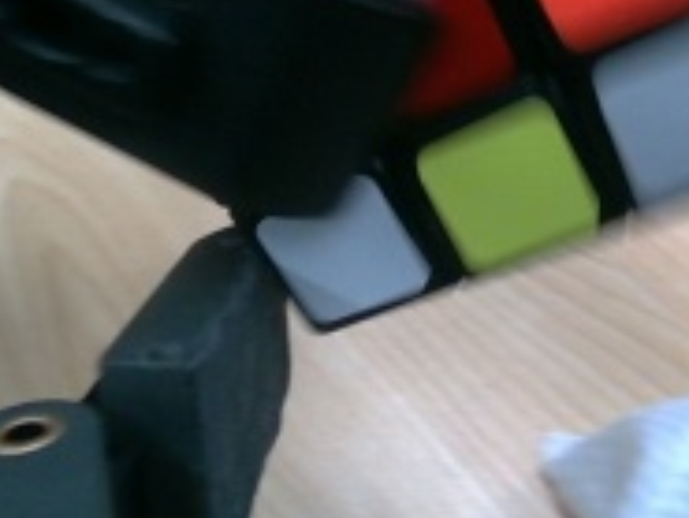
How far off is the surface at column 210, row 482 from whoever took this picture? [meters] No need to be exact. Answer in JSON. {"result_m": 0.09}
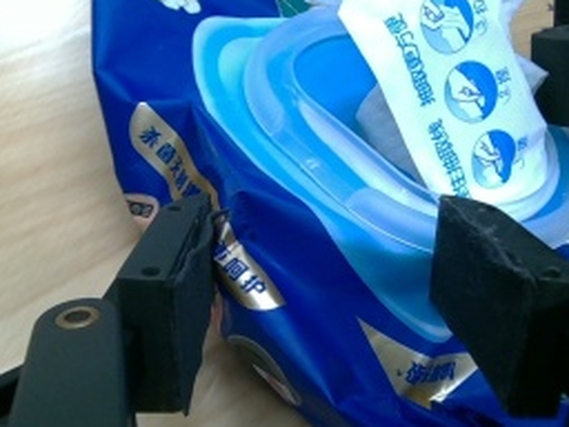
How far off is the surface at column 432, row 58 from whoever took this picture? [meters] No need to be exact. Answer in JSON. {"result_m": 0.12}
